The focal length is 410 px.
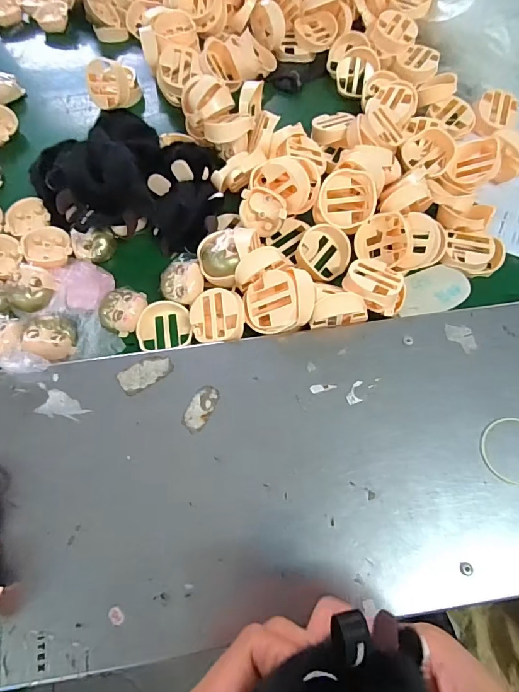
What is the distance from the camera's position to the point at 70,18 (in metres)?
0.611

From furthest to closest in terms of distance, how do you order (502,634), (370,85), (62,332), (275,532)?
(502,634), (370,85), (62,332), (275,532)

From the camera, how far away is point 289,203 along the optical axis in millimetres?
430

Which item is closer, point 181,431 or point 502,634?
point 181,431

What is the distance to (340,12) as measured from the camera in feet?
1.812

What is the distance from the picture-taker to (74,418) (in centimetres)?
36.1

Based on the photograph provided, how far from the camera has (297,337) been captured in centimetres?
39.8

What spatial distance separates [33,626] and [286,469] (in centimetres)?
21.7

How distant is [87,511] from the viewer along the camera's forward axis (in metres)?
0.333

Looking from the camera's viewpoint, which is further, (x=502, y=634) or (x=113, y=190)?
(x=502, y=634)

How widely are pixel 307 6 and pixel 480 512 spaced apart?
636 mm

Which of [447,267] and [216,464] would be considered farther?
[447,267]

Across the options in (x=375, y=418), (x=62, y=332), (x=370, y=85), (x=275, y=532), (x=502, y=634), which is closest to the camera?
(x=275, y=532)

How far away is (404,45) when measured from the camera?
0.535 metres

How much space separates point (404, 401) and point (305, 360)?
0.095 meters

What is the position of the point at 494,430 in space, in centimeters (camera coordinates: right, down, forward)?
(20.1, 7.2, 35.5)

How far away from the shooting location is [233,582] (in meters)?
0.312

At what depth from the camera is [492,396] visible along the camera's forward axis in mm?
369

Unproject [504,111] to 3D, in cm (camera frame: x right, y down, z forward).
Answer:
(30.5, -29.1, 51.6)

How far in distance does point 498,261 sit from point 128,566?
17.93 inches

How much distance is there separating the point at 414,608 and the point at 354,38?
642 mm

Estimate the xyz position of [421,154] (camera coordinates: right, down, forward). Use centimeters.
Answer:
(19.0, -22.5, 48.7)

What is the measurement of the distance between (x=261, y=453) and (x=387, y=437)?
0.359 ft
